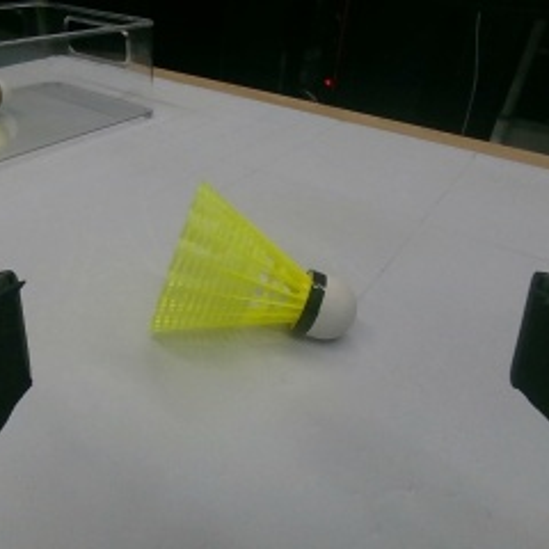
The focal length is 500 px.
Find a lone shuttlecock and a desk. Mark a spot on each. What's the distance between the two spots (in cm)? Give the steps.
Lone shuttlecock: pixel (248, 282), depth ≈ 19.2 cm
Desk: pixel (451, 216), depth ≈ 31.0 cm
Difference across the image ≈ 13.9 cm
Depth difference = 31.0 - 19.2 = 11.8 cm
Total distance = √(difference across the image² + depth difference²) = √(13.9² + 11.8²) = 18.2 cm
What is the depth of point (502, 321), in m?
0.23
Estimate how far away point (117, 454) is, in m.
0.16
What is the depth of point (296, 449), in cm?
16.7
